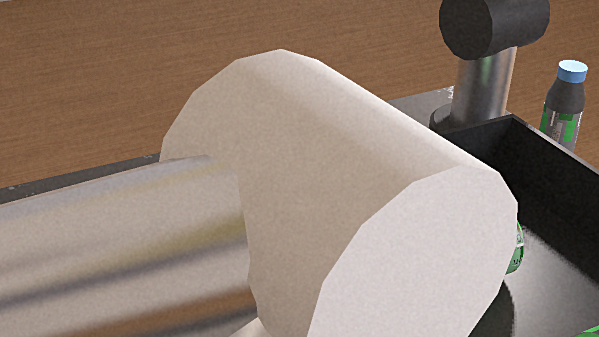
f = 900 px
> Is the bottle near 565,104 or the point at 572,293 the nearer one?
the point at 572,293
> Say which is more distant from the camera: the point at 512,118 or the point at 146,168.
the point at 512,118
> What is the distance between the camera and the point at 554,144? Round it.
92 cm
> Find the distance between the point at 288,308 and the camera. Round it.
32 cm
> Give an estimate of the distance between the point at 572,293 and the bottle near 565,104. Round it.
24 cm
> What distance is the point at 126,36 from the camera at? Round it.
290 cm
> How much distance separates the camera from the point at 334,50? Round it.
288 cm
